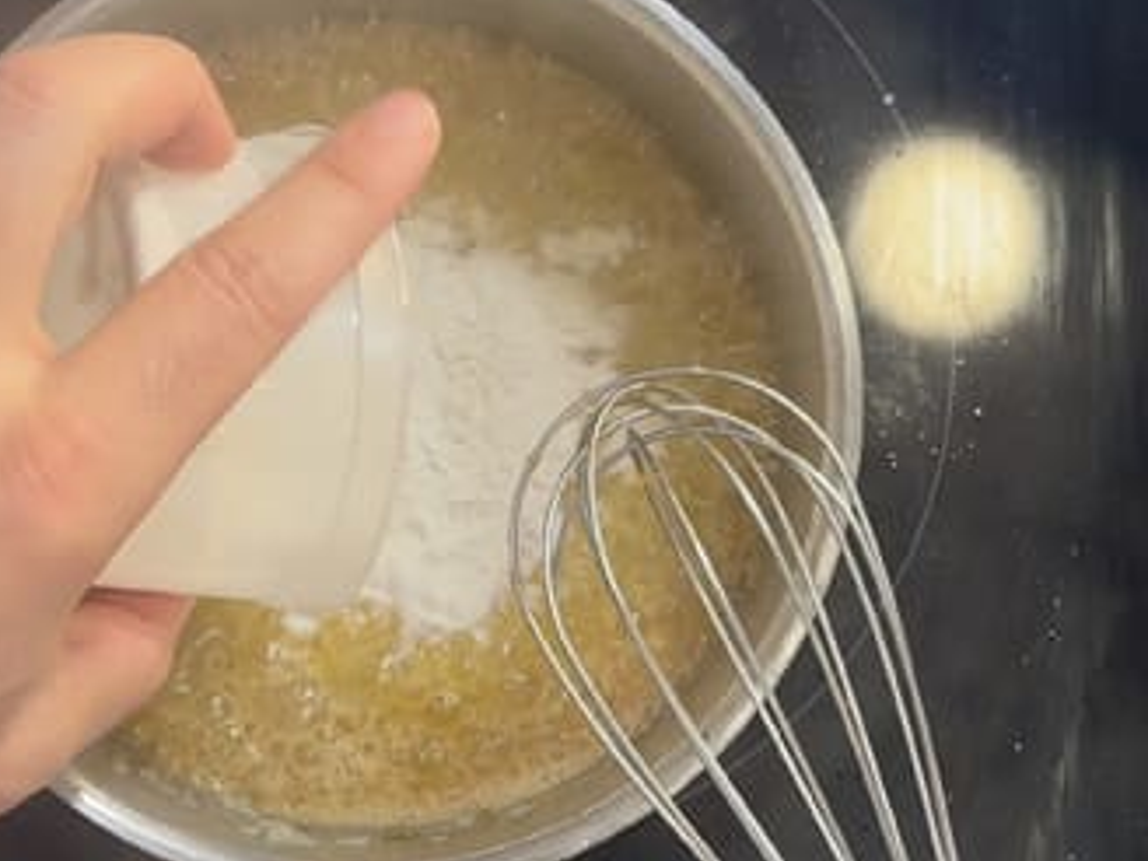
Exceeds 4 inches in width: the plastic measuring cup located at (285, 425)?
No.
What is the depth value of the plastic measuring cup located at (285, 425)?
About 18.0 inches.
